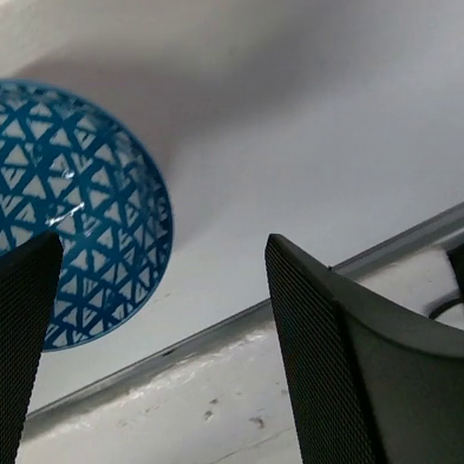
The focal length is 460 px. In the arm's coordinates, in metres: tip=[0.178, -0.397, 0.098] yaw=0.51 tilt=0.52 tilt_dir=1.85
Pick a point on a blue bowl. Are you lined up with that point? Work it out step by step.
Blue bowl: at (11, 209)
Where the gripper would land: (154, 199)
Error right in the picture ≈ -0.066 m
Error up in the picture ≈ -0.022 m
Picture right, in the arm's axes = (cos(yaw), sin(yaw)) = (cos(0.51), sin(0.51)) = (0.873, 0.488)
Picture up, in the arm's axes = (-sin(yaw), cos(yaw)) = (-0.488, 0.873)
Move = error right * picture right + error up * picture up = -0.066 * (0.873, 0.488) + (-0.022) * (-0.488, 0.873) = (-0.047, -0.051) m
New position = tip + move = (0.178, -0.397) + (-0.047, -0.051) = (0.131, -0.448) m
Distance to move = sqrt((-0.047)^2 + (-0.051)^2) = 0.069 m
Lined up (within 0.02 m)? 0.069 >= 0.02, so no
